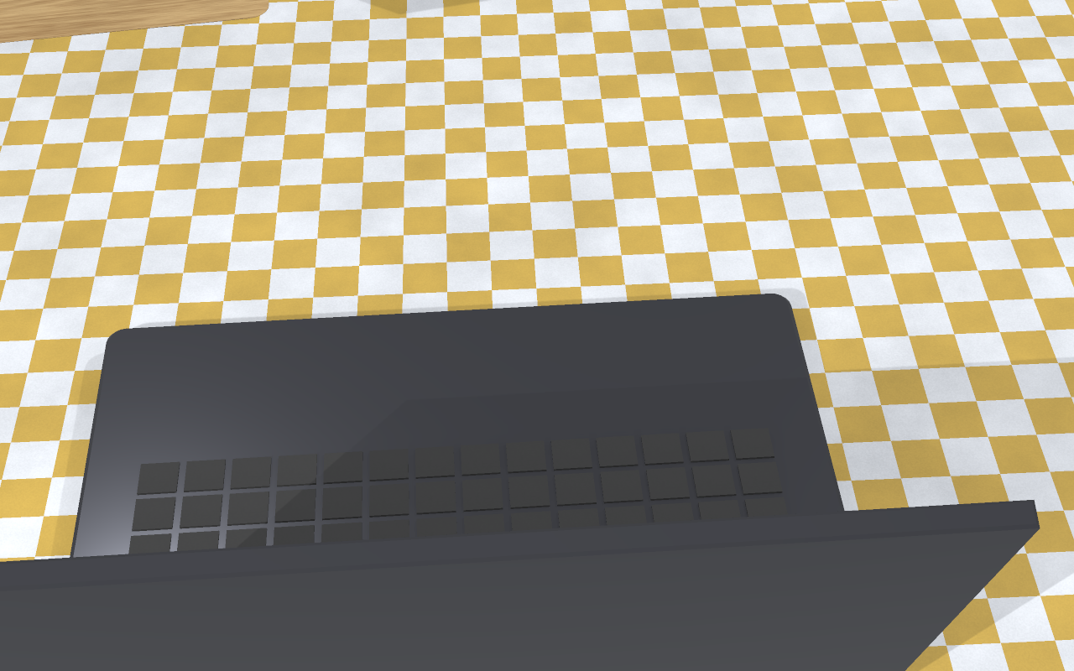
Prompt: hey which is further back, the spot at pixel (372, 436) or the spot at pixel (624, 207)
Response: The farther one is the spot at pixel (624, 207).

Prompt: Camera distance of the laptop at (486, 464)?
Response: Maybe 679mm.

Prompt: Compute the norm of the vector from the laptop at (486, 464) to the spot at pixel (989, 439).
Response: It's about 217mm.

